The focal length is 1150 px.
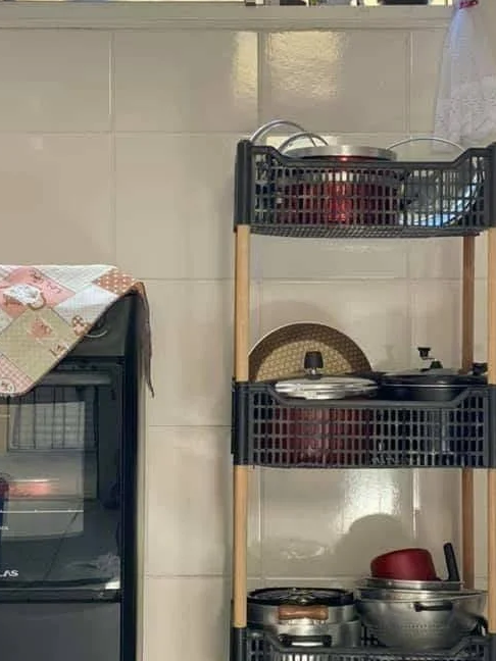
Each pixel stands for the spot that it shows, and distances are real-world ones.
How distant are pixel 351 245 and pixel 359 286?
0.09 m

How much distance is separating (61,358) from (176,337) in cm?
62

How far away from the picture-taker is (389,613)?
209 cm

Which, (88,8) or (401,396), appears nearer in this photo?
(401,396)

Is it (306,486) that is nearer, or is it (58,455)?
(58,455)

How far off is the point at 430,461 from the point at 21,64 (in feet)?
3.93

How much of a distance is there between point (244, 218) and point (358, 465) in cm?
48

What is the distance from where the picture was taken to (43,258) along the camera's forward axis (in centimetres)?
244

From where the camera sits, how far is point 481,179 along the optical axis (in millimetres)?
2075

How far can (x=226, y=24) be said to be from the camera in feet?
8.04

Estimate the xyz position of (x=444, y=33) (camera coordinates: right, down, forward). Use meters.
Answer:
(0.42, -0.64, 2.47)

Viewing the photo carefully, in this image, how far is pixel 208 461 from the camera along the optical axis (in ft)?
8.06

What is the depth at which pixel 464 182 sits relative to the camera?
2080 millimetres

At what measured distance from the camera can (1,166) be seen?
8.01 feet

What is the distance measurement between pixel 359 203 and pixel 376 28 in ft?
1.95

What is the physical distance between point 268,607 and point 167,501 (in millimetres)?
421

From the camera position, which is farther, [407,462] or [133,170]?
[133,170]

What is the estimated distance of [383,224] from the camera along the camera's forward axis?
2060mm

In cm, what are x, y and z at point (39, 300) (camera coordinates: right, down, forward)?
(-34, -5, 187)

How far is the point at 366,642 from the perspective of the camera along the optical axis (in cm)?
220

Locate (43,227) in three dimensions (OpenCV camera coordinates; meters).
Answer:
(-0.44, -0.22, 2.44)
